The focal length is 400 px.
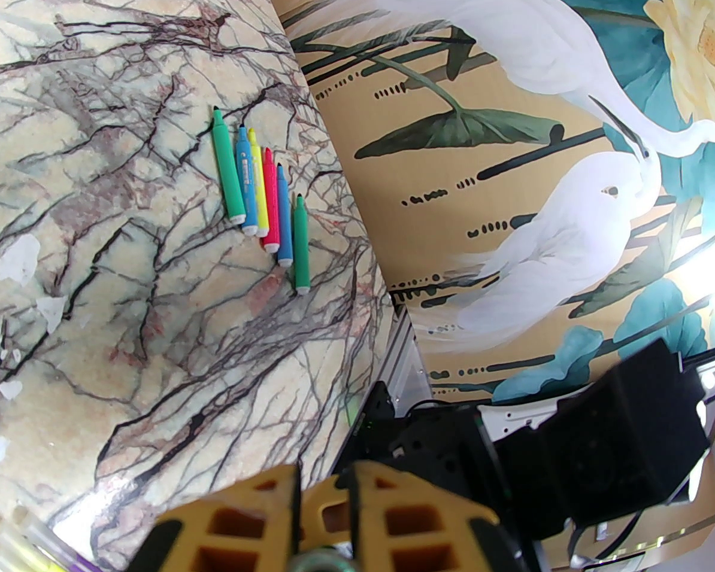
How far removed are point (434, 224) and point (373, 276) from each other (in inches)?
5.71

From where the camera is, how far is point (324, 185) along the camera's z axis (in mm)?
543

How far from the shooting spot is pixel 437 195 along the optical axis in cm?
65.8

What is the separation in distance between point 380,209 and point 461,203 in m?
0.14

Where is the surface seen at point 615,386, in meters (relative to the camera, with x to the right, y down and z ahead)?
(0.062, 0.024, 0.077)

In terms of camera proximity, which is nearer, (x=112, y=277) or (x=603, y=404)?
(x=603, y=404)

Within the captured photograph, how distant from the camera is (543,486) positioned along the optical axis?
0.376 ft

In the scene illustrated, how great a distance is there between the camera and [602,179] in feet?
1.83

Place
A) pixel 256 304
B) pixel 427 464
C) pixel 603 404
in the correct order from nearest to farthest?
pixel 603 404 → pixel 427 464 → pixel 256 304

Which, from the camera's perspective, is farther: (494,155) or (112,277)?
(494,155)

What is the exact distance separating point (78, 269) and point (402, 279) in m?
0.60

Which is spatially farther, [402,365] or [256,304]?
[402,365]

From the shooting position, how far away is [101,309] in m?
0.22

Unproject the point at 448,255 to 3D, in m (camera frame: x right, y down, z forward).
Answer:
(0.162, -0.054, 0.698)

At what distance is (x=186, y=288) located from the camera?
28.8 centimetres

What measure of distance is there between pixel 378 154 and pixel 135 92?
452 millimetres

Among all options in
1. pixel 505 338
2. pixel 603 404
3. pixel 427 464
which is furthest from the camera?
pixel 505 338

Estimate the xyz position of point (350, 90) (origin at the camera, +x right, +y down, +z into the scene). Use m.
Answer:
(-0.007, -0.328, 0.614)

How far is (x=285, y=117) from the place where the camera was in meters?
0.48

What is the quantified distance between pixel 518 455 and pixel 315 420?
31.0 cm

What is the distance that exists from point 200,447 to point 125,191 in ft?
0.65

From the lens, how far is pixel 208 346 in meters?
0.30

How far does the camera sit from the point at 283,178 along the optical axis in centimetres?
42.8
